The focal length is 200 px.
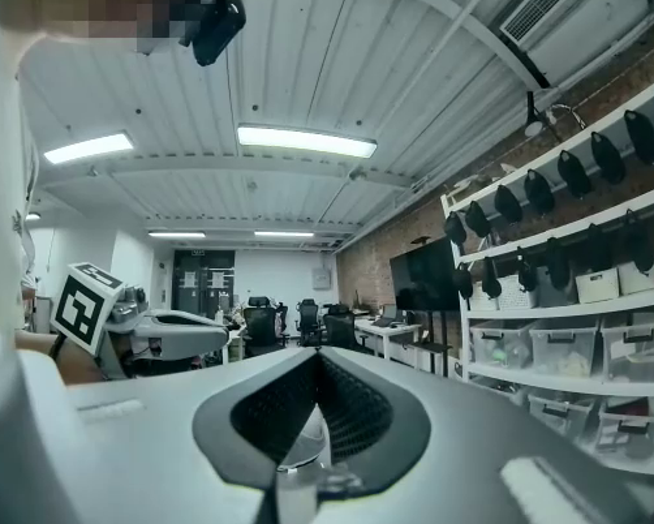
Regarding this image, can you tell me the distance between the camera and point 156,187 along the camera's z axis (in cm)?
231.5

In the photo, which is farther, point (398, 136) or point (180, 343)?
point (398, 136)

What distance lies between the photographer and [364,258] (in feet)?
14.152

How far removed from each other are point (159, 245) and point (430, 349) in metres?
6.048

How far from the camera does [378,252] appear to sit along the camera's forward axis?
12.263 feet

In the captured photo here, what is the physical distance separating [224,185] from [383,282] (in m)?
3.174

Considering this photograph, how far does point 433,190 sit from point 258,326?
3101 mm

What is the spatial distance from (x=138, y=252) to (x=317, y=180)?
161.22 inches

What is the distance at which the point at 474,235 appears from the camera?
1764 mm

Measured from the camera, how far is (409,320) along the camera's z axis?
2.663 metres

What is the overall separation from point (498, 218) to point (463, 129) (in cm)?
111.2

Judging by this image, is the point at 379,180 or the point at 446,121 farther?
the point at 379,180

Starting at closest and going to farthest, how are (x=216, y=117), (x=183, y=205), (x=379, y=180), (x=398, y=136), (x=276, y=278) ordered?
(x=216, y=117)
(x=398, y=136)
(x=379, y=180)
(x=183, y=205)
(x=276, y=278)

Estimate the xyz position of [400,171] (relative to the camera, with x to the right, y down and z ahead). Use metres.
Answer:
(1.056, -1.277, 2.534)

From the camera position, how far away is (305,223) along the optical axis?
4.265 metres

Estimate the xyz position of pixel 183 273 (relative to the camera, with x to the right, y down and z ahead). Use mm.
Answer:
(-3979, 347, 4665)

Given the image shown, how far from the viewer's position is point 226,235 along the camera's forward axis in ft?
14.261

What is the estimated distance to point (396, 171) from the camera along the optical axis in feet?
8.348

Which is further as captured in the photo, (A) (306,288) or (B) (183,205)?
(A) (306,288)

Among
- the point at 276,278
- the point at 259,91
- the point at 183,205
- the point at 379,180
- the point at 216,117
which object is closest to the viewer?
the point at 259,91

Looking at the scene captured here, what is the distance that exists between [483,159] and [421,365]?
2699mm

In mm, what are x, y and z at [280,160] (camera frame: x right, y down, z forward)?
(-552, -1214, 2140)

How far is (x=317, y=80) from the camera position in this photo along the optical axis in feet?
3.914
